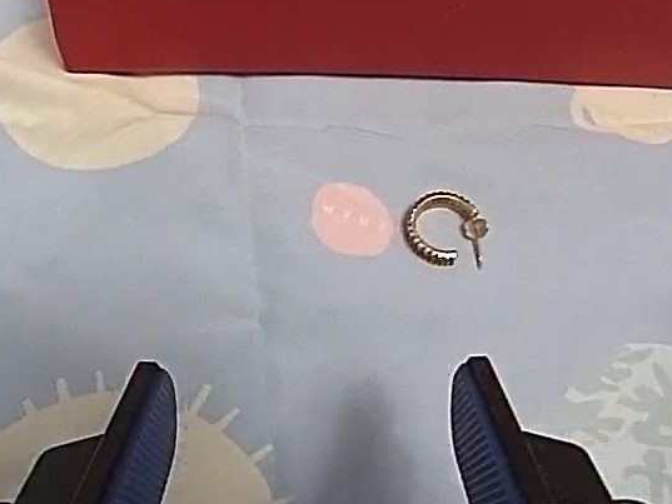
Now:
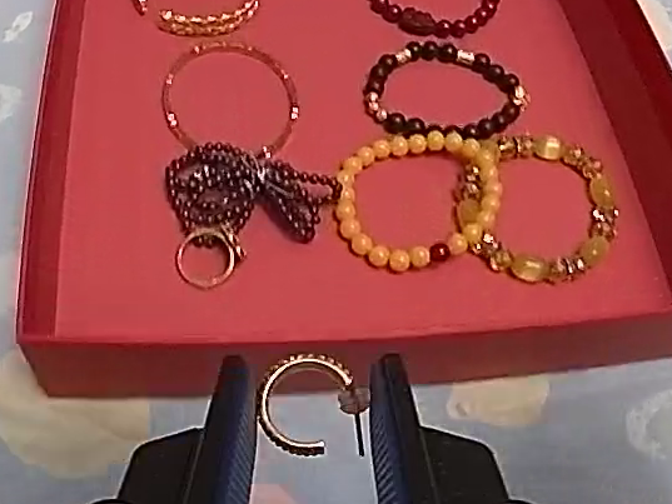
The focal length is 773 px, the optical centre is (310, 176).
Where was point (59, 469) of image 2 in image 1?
[71, 159]
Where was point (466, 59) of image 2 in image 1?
out of view
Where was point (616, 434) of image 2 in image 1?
out of view
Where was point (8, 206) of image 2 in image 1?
out of view
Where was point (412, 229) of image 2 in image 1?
out of view
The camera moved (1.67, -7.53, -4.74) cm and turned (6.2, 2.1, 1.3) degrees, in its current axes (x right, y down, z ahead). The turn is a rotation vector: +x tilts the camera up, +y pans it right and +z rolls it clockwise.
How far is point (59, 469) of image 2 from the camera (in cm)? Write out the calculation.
Match in image 1: (71, 159)
Lens distortion: too large to triangulate
Estimated depth ≈ 22.0 cm
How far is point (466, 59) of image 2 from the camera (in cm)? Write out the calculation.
Match in image 1: out of view, so can't triangulate
Estimated depth ≈ 33.8 cm
